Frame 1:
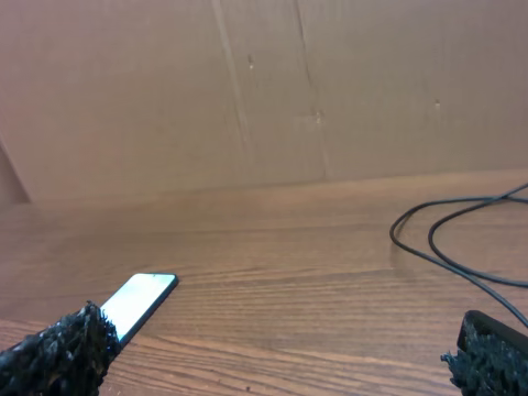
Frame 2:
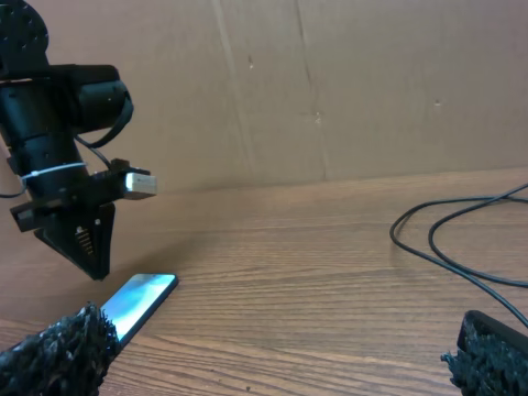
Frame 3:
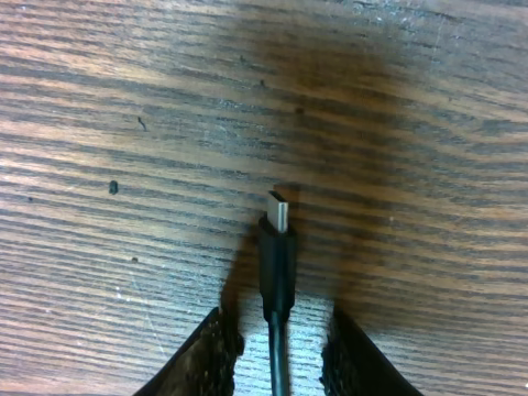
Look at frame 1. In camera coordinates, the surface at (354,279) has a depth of 39 centimeters.
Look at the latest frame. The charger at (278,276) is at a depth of 9 centimeters.
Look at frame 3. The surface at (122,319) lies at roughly 11 centimeters from the camera.
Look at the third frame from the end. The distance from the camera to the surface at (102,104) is 77 centimeters.
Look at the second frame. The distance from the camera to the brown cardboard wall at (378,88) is 55 centimeters.
